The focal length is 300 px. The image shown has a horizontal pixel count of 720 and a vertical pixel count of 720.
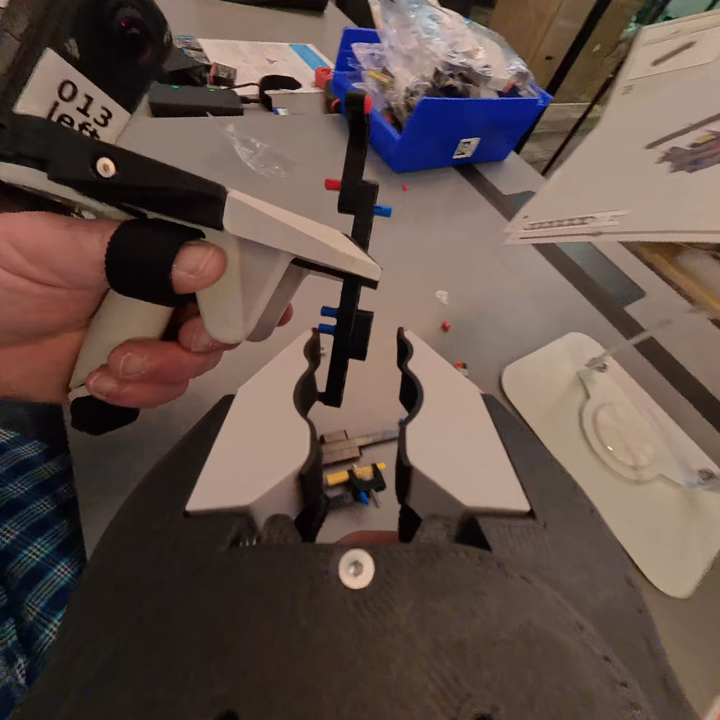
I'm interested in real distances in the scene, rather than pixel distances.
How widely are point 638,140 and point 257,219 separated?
0.935ft

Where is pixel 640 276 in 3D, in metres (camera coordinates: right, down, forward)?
(0.438, -0.130, 0.472)

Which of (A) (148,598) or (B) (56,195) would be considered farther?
(B) (56,195)

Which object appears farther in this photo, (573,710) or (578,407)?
(578,407)

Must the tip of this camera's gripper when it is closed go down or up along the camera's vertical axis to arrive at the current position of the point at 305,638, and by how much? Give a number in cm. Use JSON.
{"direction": "down", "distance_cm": 5.4}

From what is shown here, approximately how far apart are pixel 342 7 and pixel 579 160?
51.05 inches

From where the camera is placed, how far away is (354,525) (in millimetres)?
226

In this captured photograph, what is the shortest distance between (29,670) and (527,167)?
0.845 metres

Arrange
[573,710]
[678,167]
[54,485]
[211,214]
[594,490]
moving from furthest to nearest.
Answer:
[594,490] > [54,485] > [678,167] > [211,214] > [573,710]

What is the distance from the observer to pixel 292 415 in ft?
0.276

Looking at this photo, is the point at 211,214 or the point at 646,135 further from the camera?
the point at 646,135

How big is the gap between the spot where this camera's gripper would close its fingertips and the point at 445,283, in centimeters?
26.1

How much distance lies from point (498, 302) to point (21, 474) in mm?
464

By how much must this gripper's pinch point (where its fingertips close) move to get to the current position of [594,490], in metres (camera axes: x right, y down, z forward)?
(0.213, 0.133, 0.122)

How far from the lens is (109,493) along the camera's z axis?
0.205 m

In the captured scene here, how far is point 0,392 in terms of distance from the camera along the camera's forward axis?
0.442ft

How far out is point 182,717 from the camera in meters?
0.036

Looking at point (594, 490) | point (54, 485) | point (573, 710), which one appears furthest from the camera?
point (594, 490)

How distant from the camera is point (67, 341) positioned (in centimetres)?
14.1

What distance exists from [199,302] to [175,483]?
0.281 feet

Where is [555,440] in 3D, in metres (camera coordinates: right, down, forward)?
(0.189, 0.078, 0.293)

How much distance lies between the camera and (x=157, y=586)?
5.0cm

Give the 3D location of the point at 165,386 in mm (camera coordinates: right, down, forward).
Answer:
(-101, 14, 157)

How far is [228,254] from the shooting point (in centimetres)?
12.3

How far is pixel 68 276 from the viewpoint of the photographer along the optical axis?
0.368 feet

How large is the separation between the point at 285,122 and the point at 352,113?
1.563 ft

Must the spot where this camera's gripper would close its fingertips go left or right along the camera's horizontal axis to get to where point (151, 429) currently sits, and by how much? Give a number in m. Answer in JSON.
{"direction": "left", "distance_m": 0.159}
